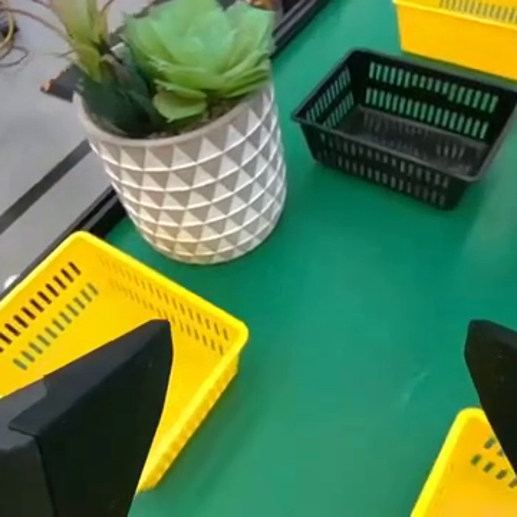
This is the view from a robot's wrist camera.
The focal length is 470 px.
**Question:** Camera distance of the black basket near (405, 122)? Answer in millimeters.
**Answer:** Roughly 428 millimeters from the viewpoint.

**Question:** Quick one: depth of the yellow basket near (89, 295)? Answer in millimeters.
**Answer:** 348 millimeters from the camera.

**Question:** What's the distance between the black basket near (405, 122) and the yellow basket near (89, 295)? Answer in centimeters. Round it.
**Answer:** Just about 31 centimeters.

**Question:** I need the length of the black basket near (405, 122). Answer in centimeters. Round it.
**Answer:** I'd put the black basket near (405, 122) at 16 centimeters.

